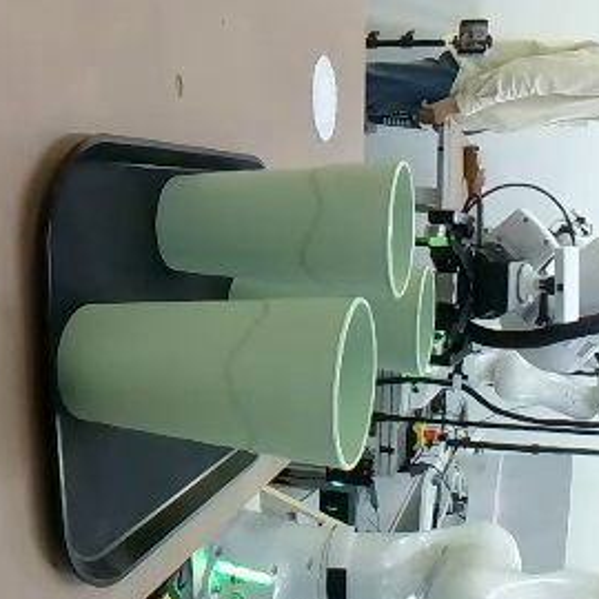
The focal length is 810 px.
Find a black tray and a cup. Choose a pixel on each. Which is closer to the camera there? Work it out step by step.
Black tray: at (127, 484), depth ≈ 50.1 cm
Cup: at (329, 227), depth ≈ 44.8 cm
Comparison: 44.8 < 50.1
Closer to the camera: cup
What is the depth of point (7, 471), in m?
0.371
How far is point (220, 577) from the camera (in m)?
0.891
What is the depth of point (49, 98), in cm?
37.6
